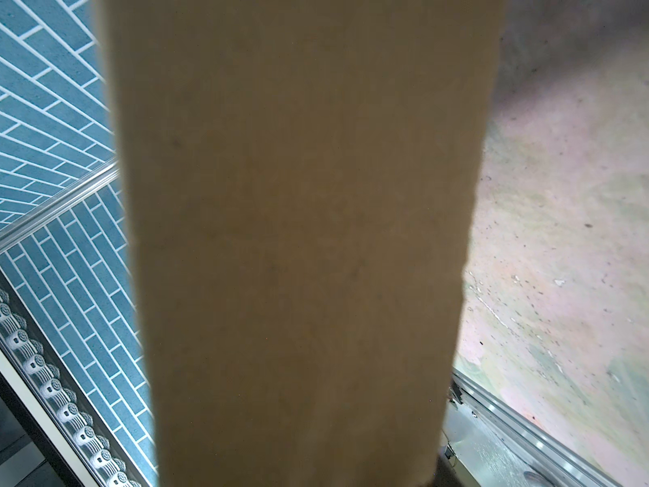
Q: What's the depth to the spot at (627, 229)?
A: Roughly 121 mm from the viewpoint.
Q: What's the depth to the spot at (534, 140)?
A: Roughly 135 mm from the viewpoint.
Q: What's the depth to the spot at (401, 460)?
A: Roughly 69 mm from the viewpoint.
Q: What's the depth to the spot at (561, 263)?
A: Roughly 158 mm from the viewpoint.
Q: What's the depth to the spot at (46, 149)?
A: Roughly 574 mm from the viewpoint.
